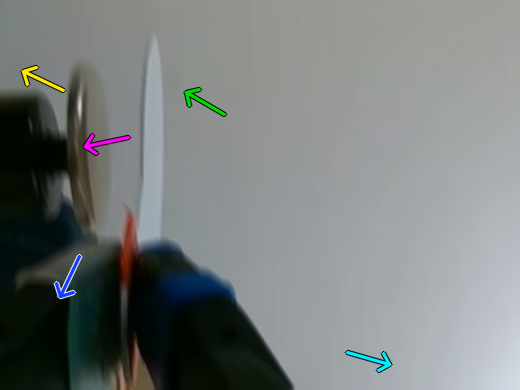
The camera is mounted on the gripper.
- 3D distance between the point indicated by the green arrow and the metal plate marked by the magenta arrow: 68.2cm
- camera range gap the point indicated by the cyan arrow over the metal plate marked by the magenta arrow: 93.4cm
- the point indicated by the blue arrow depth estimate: 9.3cm
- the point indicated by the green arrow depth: 81.4cm
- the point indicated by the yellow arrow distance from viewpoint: 76.5cm
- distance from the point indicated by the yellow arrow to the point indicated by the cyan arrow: 79.0cm
